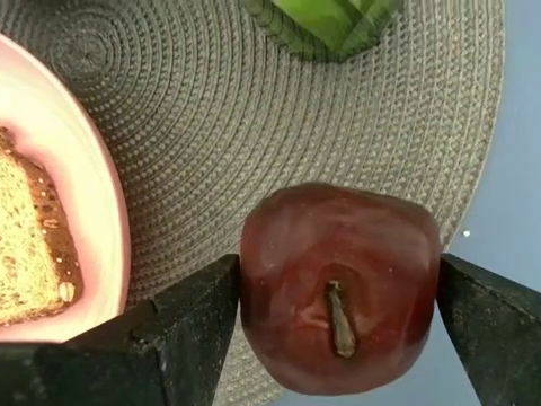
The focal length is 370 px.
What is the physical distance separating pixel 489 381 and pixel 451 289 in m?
0.023

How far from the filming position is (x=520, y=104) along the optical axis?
0.463 ft

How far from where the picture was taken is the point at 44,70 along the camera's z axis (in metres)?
0.144

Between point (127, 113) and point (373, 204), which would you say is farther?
point (127, 113)

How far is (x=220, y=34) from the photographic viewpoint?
16.5 cm

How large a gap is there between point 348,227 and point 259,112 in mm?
89

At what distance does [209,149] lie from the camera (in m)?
0.167

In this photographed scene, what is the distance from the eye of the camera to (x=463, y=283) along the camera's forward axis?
0.084 meters

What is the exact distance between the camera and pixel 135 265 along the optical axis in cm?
17.5

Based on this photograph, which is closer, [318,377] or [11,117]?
[318,377]

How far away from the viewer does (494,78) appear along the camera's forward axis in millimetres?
142

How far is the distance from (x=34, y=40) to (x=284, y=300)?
181 millimetres

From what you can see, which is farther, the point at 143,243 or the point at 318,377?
the point at 143,243

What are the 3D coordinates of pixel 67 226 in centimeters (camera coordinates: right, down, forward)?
(-9.2, 1.1, 17.3)

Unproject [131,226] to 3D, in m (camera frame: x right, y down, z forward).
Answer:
(-0.065, 0.011, 0.175)

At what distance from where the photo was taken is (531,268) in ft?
0.463

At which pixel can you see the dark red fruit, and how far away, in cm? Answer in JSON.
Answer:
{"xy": [339, 294], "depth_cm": 8.7}
